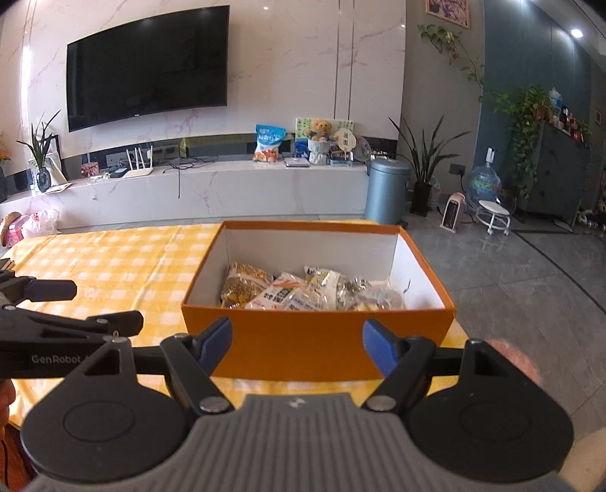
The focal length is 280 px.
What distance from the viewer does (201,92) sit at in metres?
1.439

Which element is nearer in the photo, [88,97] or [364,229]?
[364,229]

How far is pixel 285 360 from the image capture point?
295 millimetres

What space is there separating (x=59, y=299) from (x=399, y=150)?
2.098 m

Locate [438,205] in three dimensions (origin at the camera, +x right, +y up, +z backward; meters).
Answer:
(1.099, 0.394, -2.035)

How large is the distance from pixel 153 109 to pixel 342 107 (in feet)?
4.005

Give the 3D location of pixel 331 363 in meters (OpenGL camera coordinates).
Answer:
(0.036, -0.121, -0.301)

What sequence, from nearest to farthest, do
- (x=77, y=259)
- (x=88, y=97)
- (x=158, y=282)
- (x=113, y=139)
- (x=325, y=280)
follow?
(x=325, y=280) < (x=158, y=282) < (x=77, y=259) < (x=88, y=97) < (x=113, y=139)

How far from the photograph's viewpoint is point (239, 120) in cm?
166.0

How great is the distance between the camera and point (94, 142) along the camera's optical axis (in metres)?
1.536

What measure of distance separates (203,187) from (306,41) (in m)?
1.141

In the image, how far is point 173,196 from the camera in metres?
1.591

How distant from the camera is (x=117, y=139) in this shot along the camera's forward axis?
5.147ft

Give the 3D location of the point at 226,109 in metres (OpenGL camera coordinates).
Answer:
(-0.468, 0.935, -1.606)

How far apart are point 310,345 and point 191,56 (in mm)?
1762

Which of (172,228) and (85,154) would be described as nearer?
(172,228)

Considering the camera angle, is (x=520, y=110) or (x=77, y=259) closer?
(x=77, y=259)

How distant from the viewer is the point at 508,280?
1.218 m

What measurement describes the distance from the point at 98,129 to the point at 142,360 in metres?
2.184

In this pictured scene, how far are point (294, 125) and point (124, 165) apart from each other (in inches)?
47.77

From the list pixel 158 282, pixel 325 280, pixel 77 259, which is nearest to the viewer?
pixel 325 280

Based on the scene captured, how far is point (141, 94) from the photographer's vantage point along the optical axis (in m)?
1.368

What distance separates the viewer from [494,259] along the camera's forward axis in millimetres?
1400
